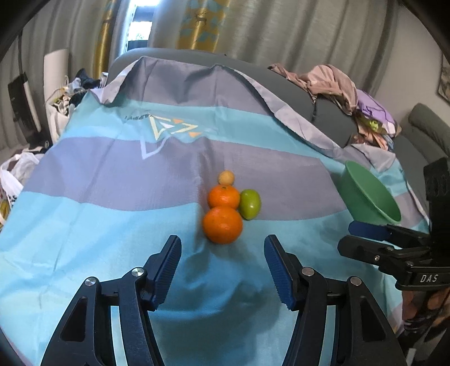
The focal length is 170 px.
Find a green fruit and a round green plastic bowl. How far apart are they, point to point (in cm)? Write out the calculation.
Green fruit: at (250, 200), depth ≈ 23.4 cm
Round green plastic bowl: at (368, 200), depth ≈ 23.9 cm
Gap in the image plane ≈ 23.0 cm
Depth gap = 23.9 - 23.4 = 0.5 cm
Total distance = √(gap in the image plane² + depth gap²) = √(23.0² + 0.5²) = 23.0 cm
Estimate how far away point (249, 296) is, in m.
0.14
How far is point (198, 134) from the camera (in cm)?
34.7
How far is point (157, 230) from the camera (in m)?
0.18
